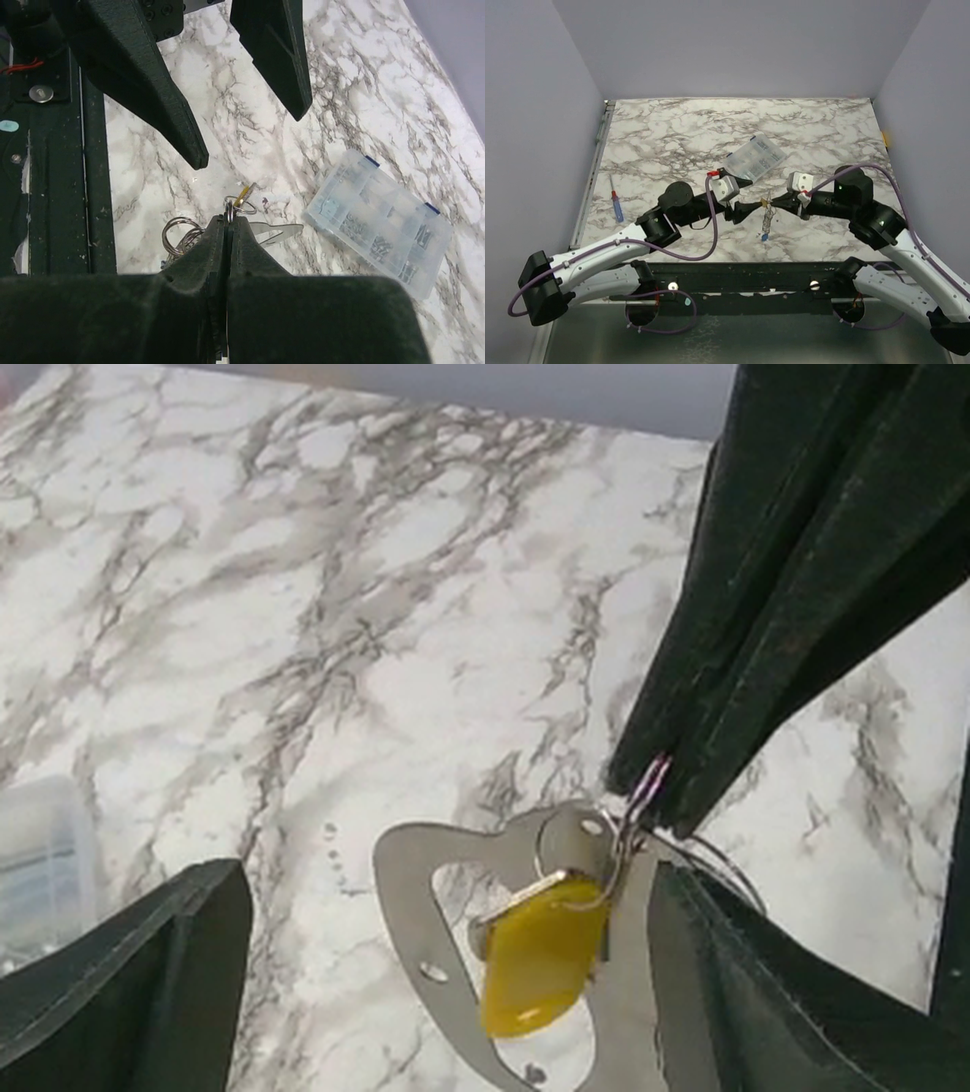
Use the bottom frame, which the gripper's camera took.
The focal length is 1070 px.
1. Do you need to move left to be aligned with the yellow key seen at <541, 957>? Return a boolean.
false
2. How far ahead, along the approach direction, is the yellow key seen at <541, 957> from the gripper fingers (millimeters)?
That'd be 12 millimeters.
